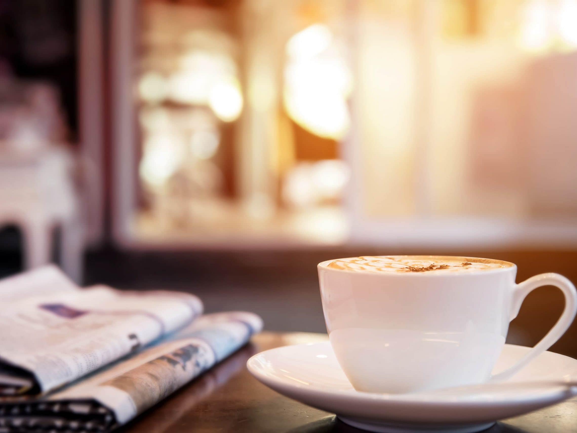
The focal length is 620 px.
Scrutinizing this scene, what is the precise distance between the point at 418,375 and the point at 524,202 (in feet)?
12.5

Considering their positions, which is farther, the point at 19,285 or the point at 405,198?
the point at 405,198

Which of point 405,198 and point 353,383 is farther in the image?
point 405,198

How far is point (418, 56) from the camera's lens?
12.6 ft

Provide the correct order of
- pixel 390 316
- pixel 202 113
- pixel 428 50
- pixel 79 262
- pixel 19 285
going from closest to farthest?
pixel 390 316
pixel 19 285
pixel 79 262
pixel 428 50
pixel 202 113

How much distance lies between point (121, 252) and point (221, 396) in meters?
3.49

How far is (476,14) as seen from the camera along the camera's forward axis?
3841 millimetres

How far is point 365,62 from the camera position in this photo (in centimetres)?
385

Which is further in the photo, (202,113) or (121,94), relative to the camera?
(202,113)

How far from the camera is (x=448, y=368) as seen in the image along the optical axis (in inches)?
15.8

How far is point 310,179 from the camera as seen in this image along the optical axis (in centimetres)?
682

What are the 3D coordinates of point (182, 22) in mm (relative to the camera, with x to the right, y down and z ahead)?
(-995, -1815, 5840)

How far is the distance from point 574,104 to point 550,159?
14.3 inches

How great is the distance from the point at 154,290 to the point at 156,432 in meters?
2.40

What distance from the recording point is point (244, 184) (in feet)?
23.0

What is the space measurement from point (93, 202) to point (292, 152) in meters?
3.42

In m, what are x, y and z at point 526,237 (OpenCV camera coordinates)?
(1.47, 0.13, 3.88)

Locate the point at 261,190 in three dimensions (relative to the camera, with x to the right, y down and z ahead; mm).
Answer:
(-296, -291, 6959)

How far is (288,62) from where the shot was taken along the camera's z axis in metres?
6.59

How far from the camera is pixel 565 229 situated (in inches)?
153

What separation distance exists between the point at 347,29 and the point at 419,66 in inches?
19.7

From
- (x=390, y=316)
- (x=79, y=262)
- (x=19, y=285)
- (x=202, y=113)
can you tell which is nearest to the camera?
(x=390, y=316)

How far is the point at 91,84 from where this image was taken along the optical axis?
3986 mm
